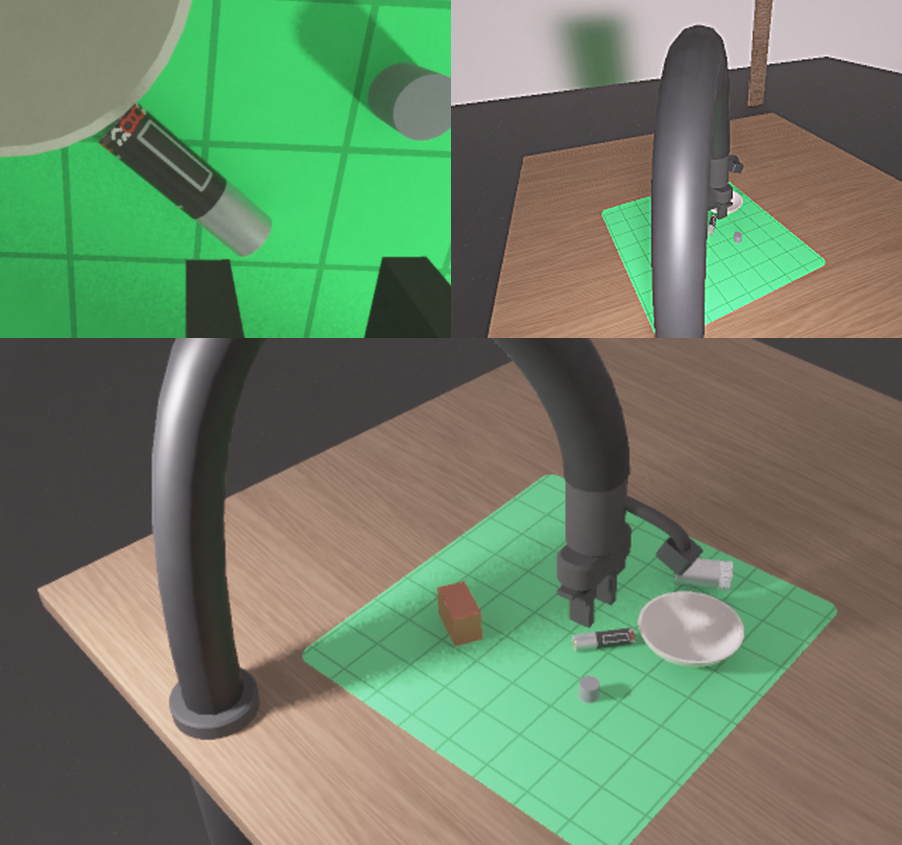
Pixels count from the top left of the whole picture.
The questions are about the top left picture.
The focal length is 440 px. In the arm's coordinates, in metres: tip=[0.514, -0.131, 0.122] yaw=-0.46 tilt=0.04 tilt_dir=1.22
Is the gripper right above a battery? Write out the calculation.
Battery: pixel (186, 181)
Where the gripper would land: (251, 177)
Error right in the image ≈ -0.024 m
Error up in the image ≈ 0.007 m
Image right, in the arm's axes = (cos(yaw), sin(yaw)) = (cos(-0.46), sin(-0.46)) = (0.896, -0.444)
Image up, in the arm's axes = (-sin(yaw), cos(yaw)) = (0.444, 0.896)
Move = error right * image right + error up * image up = -0.024 * (0.896, -0.444) + 0.007 * (0.444, 0.896) = (-0.018, 0.017) m
Target = tip + move = (0.514, -0.131) + (-0.018, 0.017) = (0.496, -0.114) m
Distance to move = sqrt((-0.018)^2 + 0.017^2) = 0.025 m
Lined up (within 0.02 m)? 0.025 >= 0.02, so no
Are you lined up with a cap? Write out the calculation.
Cap: pixel (416, 100)
Where the gripper would land: (251, 177)
Error right in the image ≈ 0.045 m
Error up in the image ≈ 0.033 m
Image right, in the arm's axes = (cos(yaw), sin(yaw)) = (cos(-0.46), sin(-0.46)) = (0.896, -0.444)
Image up, in the arm's axes = (-sin(yaw), cos(yaw)) = (0.444, 0.896)
Move = error right * image right + error up * image up = 0.045 * (0.896, -0.444) + 0.033 * (0.444, 0.896) = (0.055, 0.010) m
Target = tip + move = (0.514, -0.131) + (0.055, 0.010) = (0.569, -0.121) m
Distance to move = sqrt(0.055^2 + 0.010^2) = 0.056 m
Lined up (within 0.02 m)? 0.056 >= 0.02, so no
